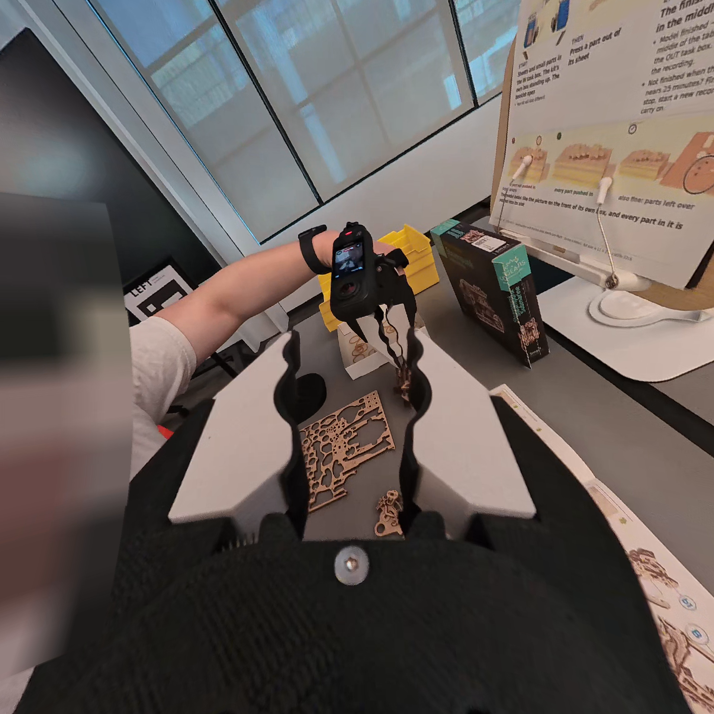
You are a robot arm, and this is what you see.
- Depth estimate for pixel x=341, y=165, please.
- 265.7 cm
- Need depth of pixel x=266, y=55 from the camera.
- 223.9 cm
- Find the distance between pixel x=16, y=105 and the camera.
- 111.6 cm
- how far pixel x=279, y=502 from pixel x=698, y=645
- 30.6 cm
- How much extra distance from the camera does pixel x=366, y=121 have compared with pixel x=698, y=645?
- 233.3 cm
